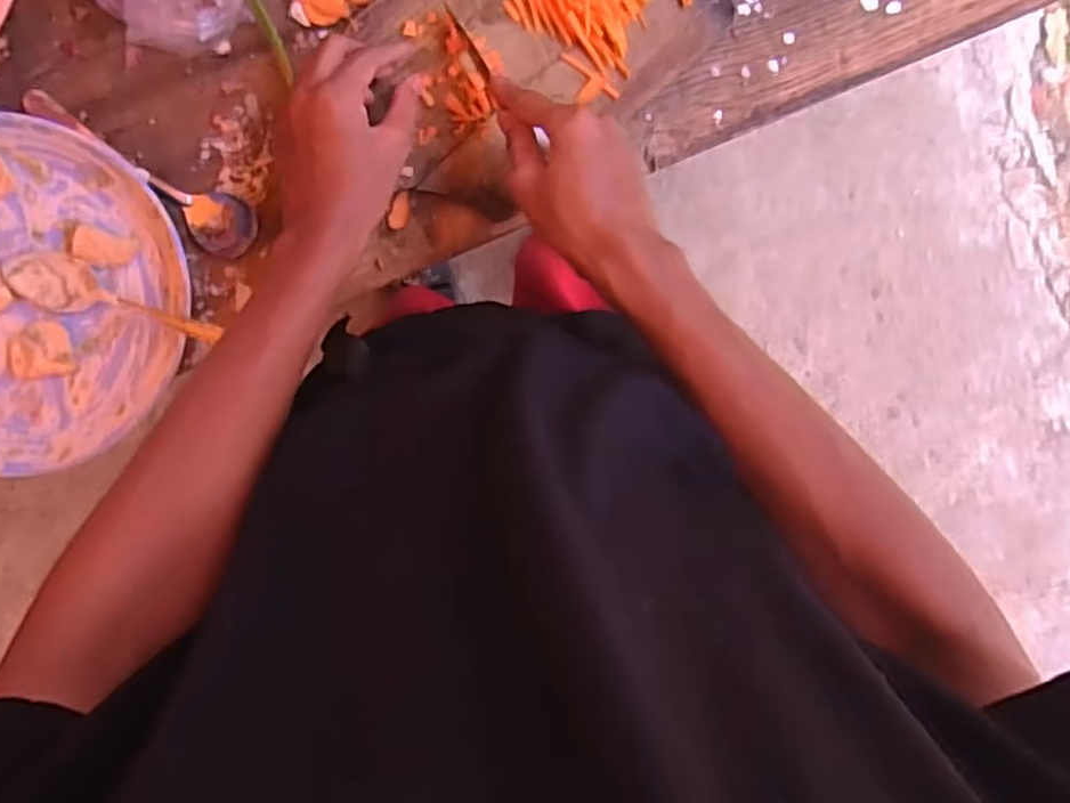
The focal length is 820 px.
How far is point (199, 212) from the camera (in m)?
0.527
